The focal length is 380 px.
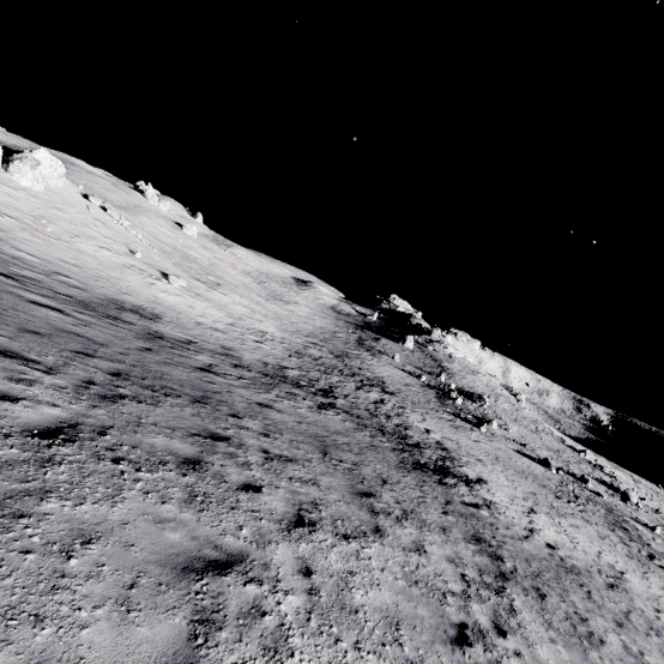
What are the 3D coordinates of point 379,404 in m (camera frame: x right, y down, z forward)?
(3.81, 5.78, 30.36)

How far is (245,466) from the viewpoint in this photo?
26.0 ft

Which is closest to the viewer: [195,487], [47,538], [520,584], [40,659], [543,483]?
[40,659]

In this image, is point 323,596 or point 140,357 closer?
point 323,596

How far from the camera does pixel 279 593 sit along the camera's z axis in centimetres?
477

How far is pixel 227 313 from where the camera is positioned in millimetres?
37138

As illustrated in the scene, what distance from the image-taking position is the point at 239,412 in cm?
1160

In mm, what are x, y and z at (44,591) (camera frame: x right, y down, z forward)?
(-2371, 2154, 3291)

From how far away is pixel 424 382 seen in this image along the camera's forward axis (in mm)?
60201

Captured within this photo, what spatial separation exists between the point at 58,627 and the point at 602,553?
23.2 m

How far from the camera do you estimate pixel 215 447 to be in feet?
26.6

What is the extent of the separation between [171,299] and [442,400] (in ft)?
122

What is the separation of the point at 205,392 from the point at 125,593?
340 inches

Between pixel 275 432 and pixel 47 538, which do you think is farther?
pixel 275 432

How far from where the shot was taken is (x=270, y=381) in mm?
20280

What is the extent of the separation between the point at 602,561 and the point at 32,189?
4245 centimetres

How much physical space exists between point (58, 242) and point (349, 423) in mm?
21782

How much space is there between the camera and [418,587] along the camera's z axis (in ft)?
22.3

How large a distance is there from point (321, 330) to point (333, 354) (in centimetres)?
2041

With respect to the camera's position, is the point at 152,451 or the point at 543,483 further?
the point at 543,483

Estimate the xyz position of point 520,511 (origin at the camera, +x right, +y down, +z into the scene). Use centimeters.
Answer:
(919, 871, 1848)

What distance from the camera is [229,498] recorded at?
6.39 m

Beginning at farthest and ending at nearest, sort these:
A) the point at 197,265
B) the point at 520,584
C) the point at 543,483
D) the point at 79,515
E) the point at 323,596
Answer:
the point at 197,265 > the point at 543,483 > the point at 520,584 > the point at 323,596 > the point at 79,515
